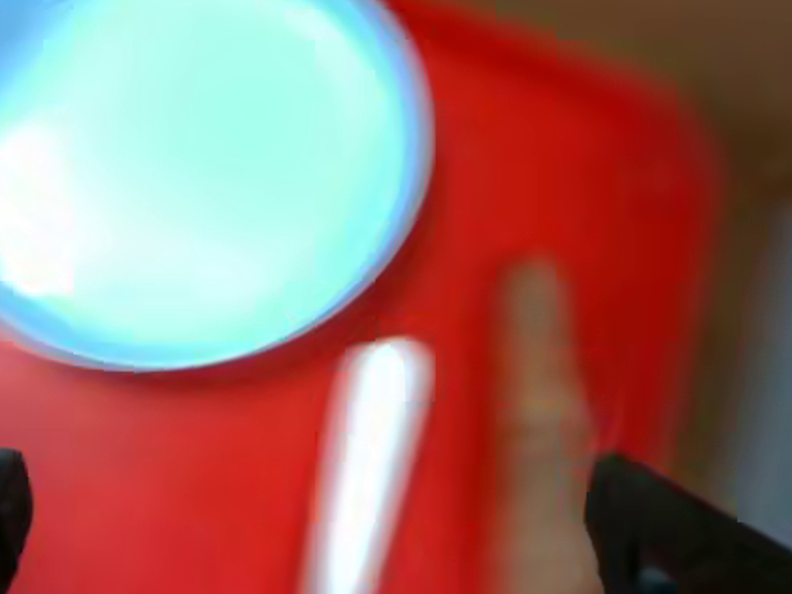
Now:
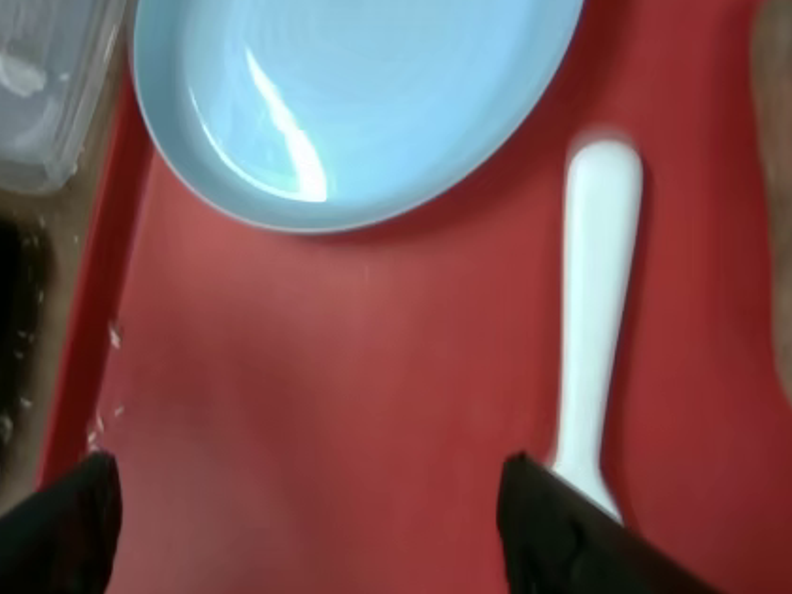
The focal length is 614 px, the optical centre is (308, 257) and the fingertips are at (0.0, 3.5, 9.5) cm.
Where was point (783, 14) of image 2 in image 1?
[533, 284]
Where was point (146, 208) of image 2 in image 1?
out of view
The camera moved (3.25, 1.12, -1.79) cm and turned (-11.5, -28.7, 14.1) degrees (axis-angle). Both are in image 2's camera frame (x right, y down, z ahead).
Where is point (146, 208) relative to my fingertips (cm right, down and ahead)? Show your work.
Same point in image 1: out of view, so can't triangulate
Depth ~ 28.6 cm
Right of the camera = (x - centre x) * depth / focal length = (146 - 308) * 28.6 / 614 = -7.5 cm
Down from the camera = (y - centre y) * depth / focal length = (208 - 257) * 28.6 / 614 = -2.3 cm
Offset = (right, down, depth) - fingertips = (-7.5, -2.3, 28.6) - (0.0, 3.5, 9.5) = (-7.5, -5.8, 19.1) cm
Would closing now pinch that exact spot? no
